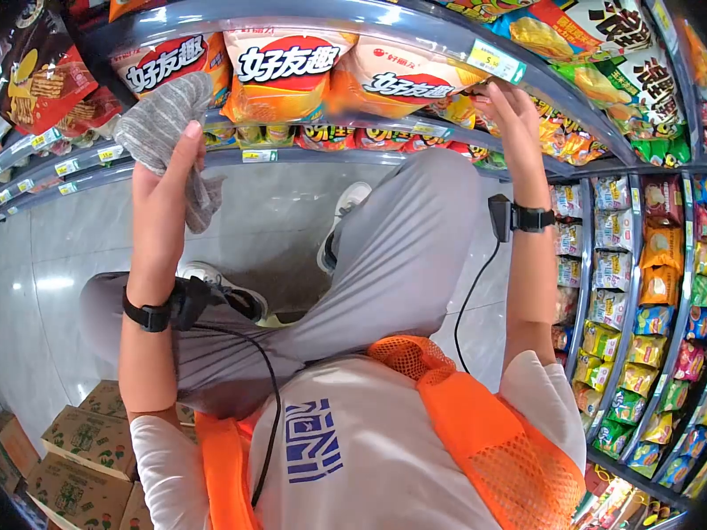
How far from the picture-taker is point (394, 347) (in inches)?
16.65

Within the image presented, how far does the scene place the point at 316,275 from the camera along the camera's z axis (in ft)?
2.620

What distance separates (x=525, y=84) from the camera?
25.6 cm

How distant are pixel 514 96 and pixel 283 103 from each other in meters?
0.326

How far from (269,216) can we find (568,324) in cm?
131.7

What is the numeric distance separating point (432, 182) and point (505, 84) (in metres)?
0.199

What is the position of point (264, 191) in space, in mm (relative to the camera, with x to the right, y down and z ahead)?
(-254, -211, 731)

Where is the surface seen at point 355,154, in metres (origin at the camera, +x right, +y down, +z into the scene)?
(0.005, -0.325, 0.755)

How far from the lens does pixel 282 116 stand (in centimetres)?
32.6

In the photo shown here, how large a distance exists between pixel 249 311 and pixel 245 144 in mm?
423

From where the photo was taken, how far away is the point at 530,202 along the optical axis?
1.077 feet

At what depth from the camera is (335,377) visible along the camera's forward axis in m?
0.343

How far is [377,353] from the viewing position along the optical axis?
0.442 metres

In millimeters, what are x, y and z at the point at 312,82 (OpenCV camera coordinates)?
(-47, -213, 263)

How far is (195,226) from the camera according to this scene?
25.8cm

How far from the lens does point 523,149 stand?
0.943 ft

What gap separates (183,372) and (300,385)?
18.4 cm
